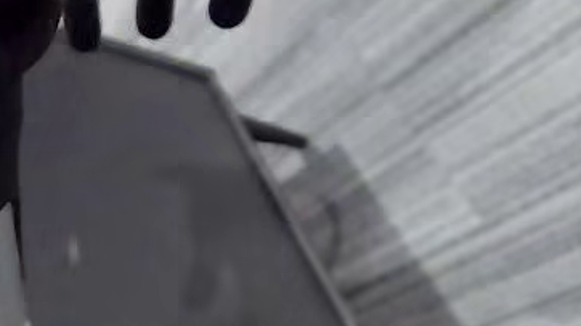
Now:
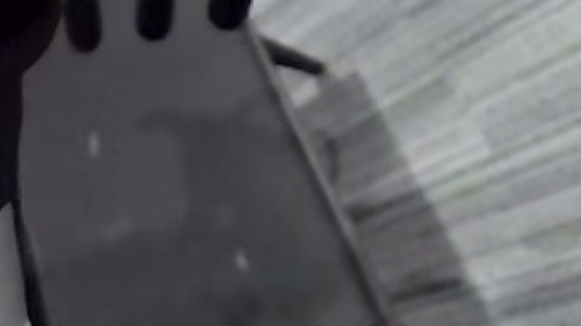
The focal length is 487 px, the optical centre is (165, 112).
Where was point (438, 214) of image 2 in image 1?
[437, 286]
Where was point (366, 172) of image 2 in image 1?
[358, 244]
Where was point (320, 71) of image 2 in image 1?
[303, 144]
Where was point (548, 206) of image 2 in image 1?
[545, 274]
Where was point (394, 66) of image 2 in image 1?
[376, 138]
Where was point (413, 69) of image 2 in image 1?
[395, 141]
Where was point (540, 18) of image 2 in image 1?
[509, 88]
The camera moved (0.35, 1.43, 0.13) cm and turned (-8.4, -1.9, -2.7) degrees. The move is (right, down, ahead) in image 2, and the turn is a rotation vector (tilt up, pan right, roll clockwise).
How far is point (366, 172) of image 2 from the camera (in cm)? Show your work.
Same point in image 1: (358, 244)
Lens distortion: small
Corrected for the turn = (358, 244) rotated by (8.4, 1.9, 2.7) degrees = (366, 180)
Parallax in y = 180 - 172 = 8 px, too small to triangulate
Depth ≈ 68.1 cm
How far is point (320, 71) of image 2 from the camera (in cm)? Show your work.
Same point in image 1: (303, 144)
Lens distortion: small
Corrected for the turn = (303, 144) rotated by (8.4, 1.9, 2.7) degrees = (321, 79)
Parallax in y = 79 - 71 = 8 px, too small to triangulate
Depth ≈ 73.2 cm
